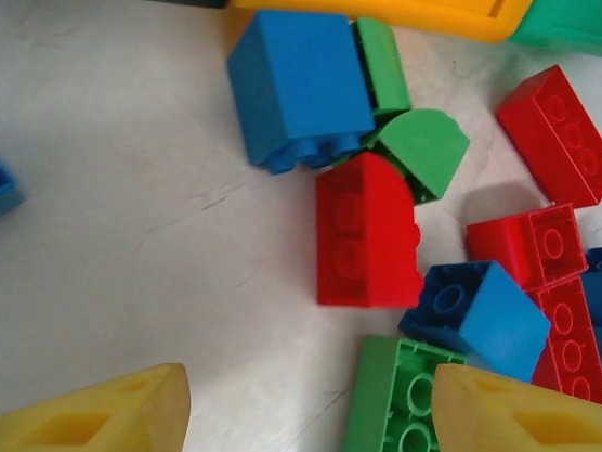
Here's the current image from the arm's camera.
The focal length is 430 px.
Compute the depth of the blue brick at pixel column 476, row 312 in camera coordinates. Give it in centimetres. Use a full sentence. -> The camera sees the blue brick at pixel column 476, row 312 at a depth of 14.3 centimetres.
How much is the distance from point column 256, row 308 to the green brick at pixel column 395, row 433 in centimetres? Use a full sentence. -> The estimated distance from the green brick at pixel column 395, row 433 to point column 256, row 308 is 6.0 centimetres.
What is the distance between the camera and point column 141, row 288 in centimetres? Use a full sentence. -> The camera's distance to point column 141, row 288 comes out to 12.6 centimetres.
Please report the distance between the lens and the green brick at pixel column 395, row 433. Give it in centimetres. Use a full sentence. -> The camera is separated from the green brick at pixel column 395, row 433 by 13.4 centimetres.
